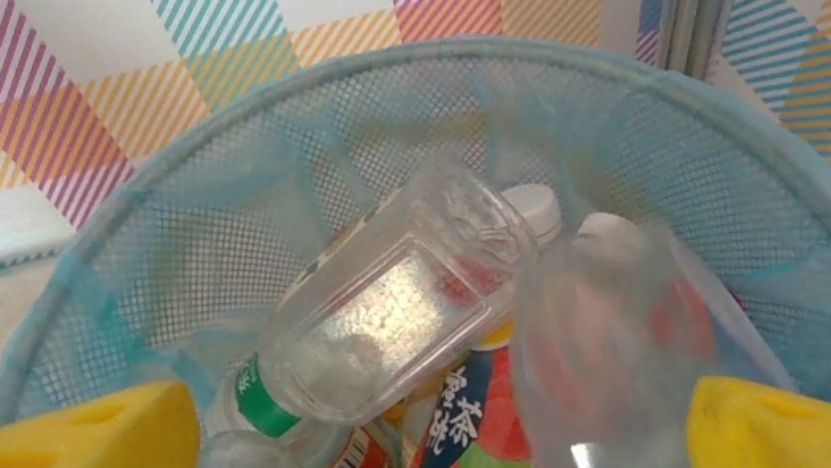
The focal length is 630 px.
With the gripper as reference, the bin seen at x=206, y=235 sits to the left.
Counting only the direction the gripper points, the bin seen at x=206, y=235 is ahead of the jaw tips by 6 in.
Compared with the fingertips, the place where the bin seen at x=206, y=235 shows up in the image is higher.
